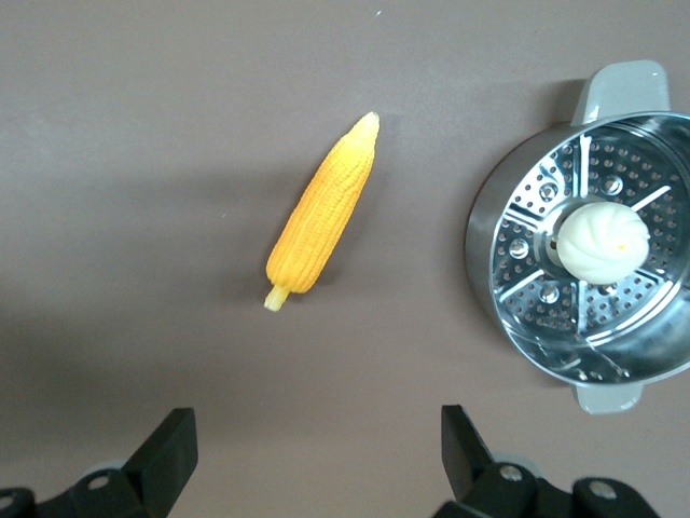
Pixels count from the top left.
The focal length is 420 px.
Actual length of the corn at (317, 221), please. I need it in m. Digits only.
0.208
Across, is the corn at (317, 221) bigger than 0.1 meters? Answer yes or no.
no
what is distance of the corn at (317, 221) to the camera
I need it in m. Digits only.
0.377
